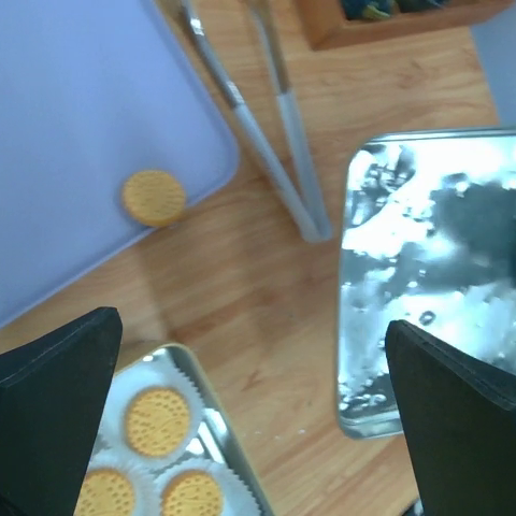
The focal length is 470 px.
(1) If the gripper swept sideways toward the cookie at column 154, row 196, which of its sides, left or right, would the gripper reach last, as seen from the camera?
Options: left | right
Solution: left
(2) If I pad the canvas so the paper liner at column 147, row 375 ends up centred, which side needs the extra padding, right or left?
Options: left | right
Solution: left
